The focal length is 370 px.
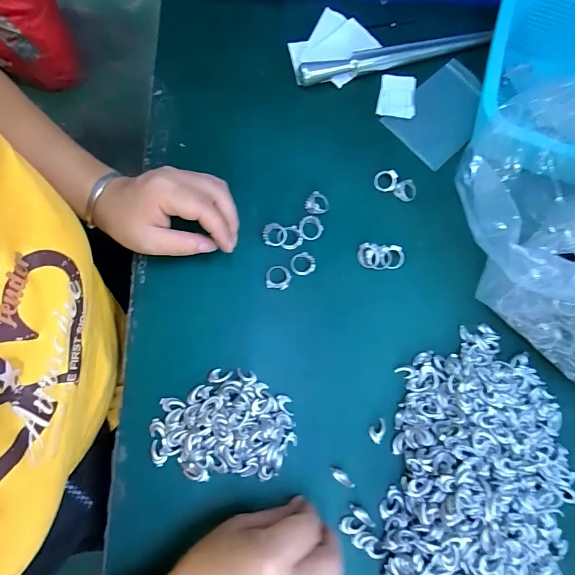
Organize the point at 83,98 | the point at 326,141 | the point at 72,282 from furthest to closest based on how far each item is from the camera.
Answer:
1. the point at 83,98
2. the point at 326,141
3. the point at 72,282

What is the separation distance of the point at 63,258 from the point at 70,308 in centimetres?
3.0

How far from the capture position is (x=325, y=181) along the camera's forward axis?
1.232ft

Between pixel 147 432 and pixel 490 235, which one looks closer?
pixel 490 235

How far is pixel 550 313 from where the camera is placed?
1.060 feet

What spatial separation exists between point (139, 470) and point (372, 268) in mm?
266

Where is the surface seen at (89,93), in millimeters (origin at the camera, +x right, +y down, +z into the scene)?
(-706, -692, 1297)

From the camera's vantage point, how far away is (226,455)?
30.5 centimetres

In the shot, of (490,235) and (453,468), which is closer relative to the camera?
(490,235)

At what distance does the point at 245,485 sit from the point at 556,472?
26.4cm

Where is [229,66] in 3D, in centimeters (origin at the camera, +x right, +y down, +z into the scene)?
(-6.2, -23.9, 39.6)

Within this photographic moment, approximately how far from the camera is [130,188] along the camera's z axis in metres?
0.291

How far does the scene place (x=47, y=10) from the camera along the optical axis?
3.636ft

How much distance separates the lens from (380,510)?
1.039 ft

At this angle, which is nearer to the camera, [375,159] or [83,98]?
[375,159]

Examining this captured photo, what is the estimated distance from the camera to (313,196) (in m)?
0.366

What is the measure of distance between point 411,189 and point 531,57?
0.193m

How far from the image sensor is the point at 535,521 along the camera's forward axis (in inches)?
12.23

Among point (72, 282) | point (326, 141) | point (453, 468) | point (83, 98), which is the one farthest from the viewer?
point (83, 98)

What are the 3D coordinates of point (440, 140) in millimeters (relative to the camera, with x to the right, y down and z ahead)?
(159, -153, 389)

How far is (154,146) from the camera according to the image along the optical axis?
36.6cm

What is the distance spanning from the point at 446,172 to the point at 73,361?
37.6 cm

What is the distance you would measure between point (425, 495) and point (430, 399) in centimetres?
7.5
